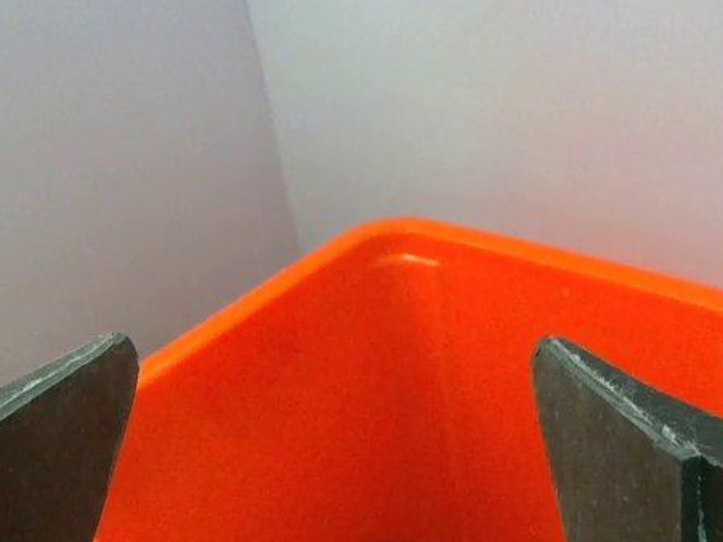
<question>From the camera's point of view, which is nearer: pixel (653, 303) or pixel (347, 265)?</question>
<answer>pixel (653, 303)</answer>
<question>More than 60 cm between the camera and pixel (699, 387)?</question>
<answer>nope</answer>
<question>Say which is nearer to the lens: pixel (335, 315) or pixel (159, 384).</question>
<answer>pixel (159, 384)</answer>
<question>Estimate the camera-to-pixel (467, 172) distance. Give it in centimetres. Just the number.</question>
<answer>52.4</answer>
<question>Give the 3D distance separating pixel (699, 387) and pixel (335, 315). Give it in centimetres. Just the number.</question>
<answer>21.8</answer>
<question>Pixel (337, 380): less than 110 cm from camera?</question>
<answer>yep</answer>
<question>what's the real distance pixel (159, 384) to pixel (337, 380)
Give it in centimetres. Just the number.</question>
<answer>13.6</answer>
